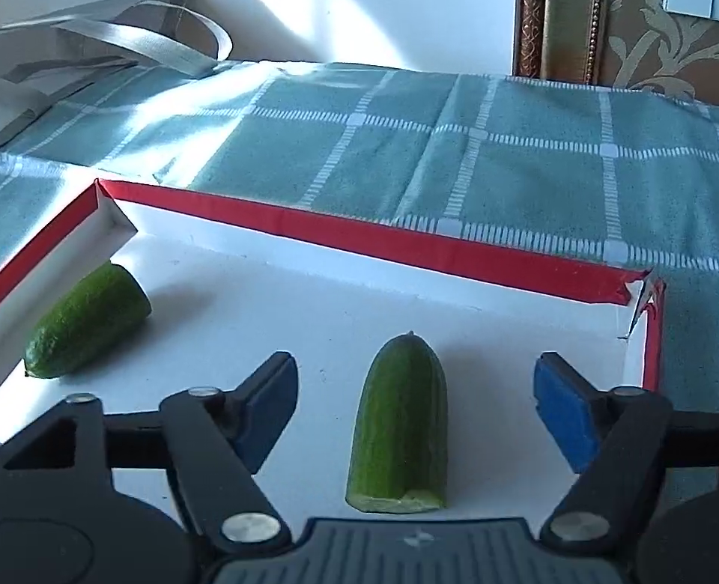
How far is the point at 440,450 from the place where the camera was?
6.91 inches

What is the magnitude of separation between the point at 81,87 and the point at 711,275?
1.873ft

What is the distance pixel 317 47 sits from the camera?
2.073 feet

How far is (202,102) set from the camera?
0.43 meters

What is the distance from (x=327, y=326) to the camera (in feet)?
0.84

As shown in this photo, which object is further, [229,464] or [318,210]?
[318,210]

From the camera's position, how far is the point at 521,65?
460mm

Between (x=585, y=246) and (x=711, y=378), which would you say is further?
(x=585, y=246)

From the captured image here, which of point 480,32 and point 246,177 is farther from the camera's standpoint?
point 480,32

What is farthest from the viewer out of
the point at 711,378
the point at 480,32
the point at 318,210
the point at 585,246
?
the point at 480,32

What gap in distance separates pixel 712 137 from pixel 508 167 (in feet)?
0.52

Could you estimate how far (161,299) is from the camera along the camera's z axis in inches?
11.08

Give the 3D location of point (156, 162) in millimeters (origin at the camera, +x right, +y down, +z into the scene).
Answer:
(-148, -90, 378)

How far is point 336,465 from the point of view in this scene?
0.21 meters

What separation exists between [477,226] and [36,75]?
533mm

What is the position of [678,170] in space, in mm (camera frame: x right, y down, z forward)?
(202, -74, 309)

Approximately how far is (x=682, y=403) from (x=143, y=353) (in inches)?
9.68

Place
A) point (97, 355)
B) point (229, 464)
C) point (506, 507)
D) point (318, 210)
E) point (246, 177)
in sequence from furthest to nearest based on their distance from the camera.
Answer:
point (246, 177) > point (318, 210) > point (97, 355) > point (506, 507) > point (229, 464)

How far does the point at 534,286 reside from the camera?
0.24 meters

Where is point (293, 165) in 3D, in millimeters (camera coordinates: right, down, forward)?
(-44, -82, 358)

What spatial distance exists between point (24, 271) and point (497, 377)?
256 millimetres

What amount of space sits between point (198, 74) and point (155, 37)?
2.17 inches

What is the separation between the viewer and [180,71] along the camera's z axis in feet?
1.65
